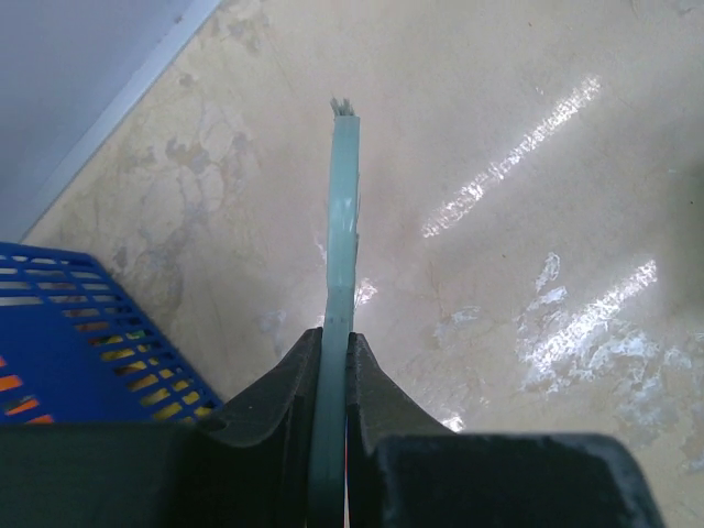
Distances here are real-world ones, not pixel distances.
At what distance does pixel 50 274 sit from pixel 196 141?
173mm

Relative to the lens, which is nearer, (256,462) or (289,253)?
(256,462)

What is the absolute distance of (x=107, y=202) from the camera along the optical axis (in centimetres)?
42.6

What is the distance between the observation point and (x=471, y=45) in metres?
0.35

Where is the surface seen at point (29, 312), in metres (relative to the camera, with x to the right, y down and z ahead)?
(-0.234, 0.032, 0.301)

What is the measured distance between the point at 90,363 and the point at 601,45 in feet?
1.49

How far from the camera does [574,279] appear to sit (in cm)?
34.3

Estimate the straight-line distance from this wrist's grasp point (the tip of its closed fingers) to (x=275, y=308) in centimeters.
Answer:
25.7

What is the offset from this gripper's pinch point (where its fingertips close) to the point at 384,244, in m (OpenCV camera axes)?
(0.030, -0.044, 0.224)

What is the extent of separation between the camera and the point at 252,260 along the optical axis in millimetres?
398

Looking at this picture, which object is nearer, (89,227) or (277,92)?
(277,92)

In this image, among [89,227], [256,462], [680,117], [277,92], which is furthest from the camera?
[89,227]

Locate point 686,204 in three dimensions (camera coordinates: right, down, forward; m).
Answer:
(0.250, -0.048, 0.324)

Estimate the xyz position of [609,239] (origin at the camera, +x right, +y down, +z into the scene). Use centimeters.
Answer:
(19.8, -2.2, 33.6)

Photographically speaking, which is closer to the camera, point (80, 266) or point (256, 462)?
point (256, 462)

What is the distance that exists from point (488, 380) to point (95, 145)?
1.437 feet

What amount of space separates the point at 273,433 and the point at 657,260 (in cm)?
36.3

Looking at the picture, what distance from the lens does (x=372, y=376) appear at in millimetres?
99

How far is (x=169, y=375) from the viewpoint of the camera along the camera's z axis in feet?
1.24

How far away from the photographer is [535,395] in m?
0.35

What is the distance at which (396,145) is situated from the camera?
0.36m

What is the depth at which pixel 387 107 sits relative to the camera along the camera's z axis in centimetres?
36.5

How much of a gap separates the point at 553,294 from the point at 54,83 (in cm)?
46.8

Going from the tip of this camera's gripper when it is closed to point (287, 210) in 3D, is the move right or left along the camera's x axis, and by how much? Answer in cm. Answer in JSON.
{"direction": "left", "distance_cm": 5.6}

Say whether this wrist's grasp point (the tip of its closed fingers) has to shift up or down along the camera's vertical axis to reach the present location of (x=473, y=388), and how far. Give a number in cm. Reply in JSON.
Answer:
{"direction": "down", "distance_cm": 7.9}

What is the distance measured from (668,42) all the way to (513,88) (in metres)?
0.11

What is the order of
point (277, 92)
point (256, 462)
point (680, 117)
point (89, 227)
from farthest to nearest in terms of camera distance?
point (89, 227) → point (277, 92) → point (680, 117) → point (256, 462)
